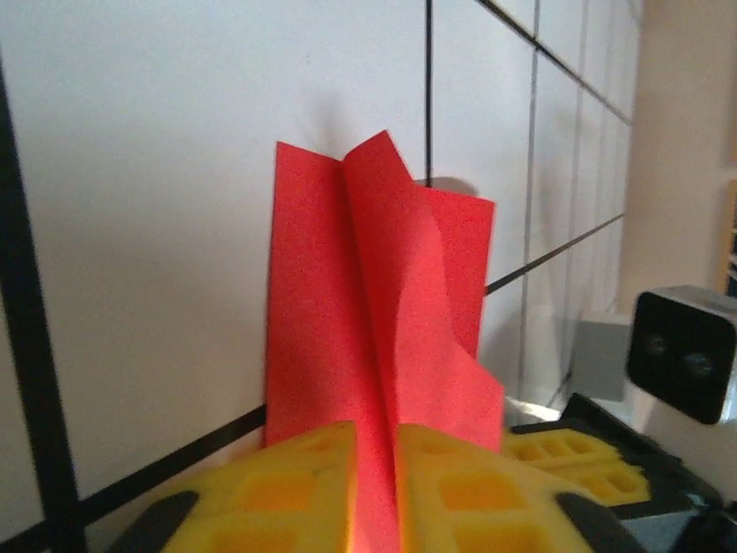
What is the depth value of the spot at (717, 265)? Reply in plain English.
In this image, the depth of the spot at (717, 265) is roughly 54 cm.
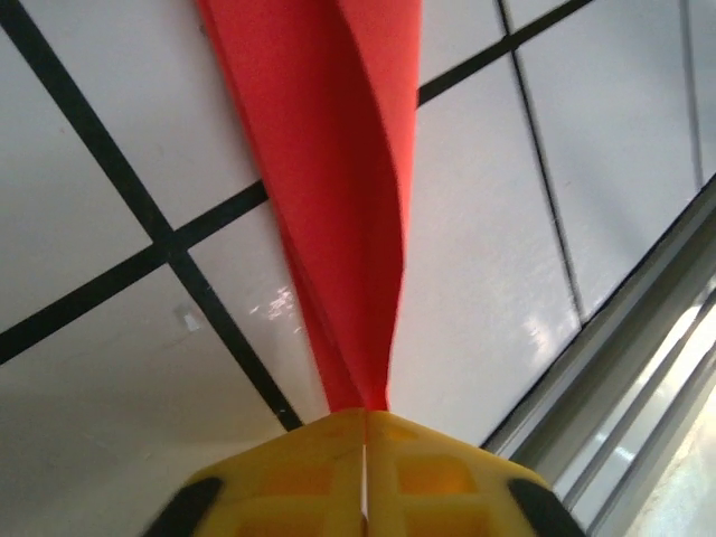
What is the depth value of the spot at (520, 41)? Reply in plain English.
In this image, the depth of the spot at (520, 41) is roughly 12 cm.
